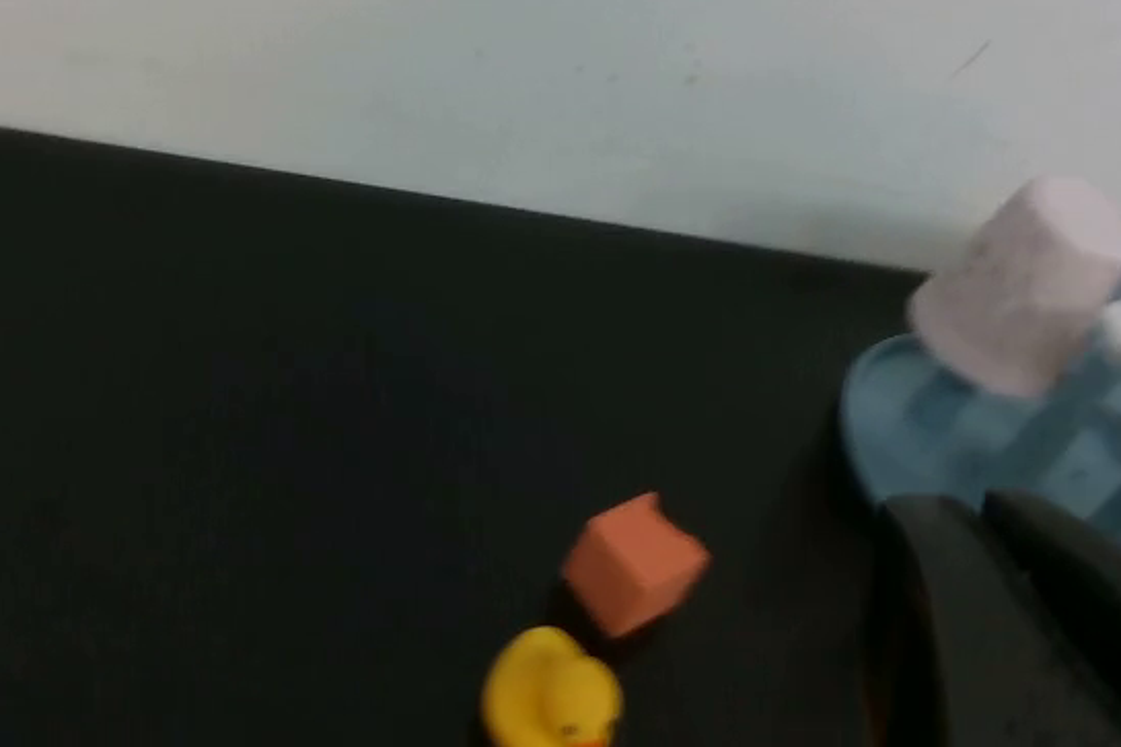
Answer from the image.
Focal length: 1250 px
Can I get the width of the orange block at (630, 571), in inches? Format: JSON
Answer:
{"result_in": 2.0}
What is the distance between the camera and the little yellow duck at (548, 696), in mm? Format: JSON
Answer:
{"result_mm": 458}
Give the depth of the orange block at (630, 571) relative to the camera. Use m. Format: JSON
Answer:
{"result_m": 0.506}
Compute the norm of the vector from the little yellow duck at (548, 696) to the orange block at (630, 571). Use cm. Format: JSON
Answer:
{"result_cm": 6.8}
